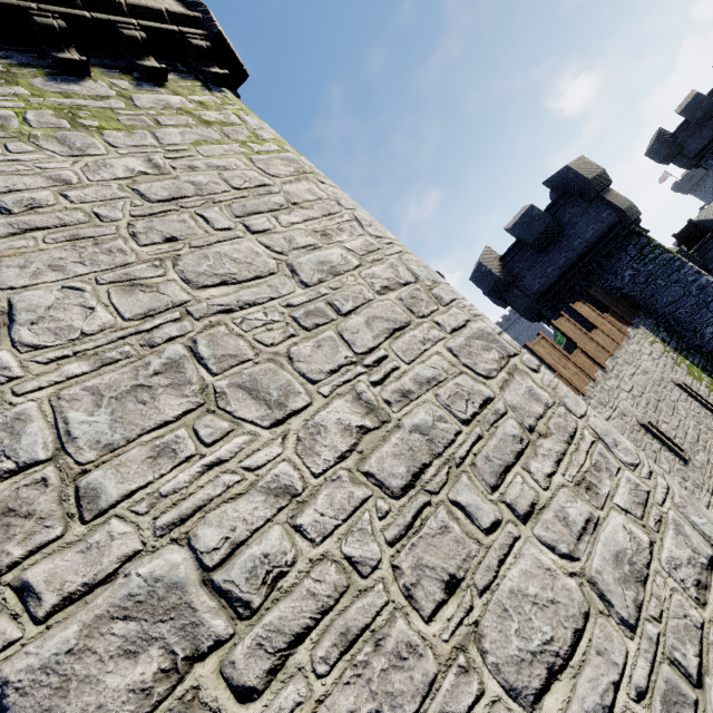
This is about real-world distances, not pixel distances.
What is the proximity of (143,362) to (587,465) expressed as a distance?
375cm

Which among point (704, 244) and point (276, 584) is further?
point (704, 244)

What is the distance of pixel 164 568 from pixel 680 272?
19.7 metres

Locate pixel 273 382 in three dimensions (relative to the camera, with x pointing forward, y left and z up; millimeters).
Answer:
(2727, 635, -200)

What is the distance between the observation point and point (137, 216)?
338cm

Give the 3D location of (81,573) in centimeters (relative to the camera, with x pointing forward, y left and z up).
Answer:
(175, 134, -106)

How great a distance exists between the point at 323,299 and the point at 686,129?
34.9 m

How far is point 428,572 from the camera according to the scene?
2.23 metres

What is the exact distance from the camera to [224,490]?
2162 millimetres

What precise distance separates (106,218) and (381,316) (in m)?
2.68

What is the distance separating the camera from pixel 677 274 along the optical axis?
14.7m

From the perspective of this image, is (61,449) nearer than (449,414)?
Yes

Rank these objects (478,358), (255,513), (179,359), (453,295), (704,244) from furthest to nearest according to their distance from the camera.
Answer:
(704,244) > (453,295) > (478,358) > (179,359) > (255,513)

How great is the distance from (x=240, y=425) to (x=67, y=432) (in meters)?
0.97

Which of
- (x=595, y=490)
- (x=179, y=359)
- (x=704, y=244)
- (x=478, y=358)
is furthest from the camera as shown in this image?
(x=704, y=244)

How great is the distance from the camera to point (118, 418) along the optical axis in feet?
7.32

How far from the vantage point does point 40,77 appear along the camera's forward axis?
14.2 feet

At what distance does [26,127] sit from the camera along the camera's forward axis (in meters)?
3.68

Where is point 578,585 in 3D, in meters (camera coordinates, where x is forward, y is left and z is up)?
(2.48, -1.55, -1.59)

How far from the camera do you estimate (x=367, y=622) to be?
1.98 metres

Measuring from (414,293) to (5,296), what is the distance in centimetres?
346

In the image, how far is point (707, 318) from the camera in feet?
46.9

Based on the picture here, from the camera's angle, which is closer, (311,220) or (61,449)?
(61,449)
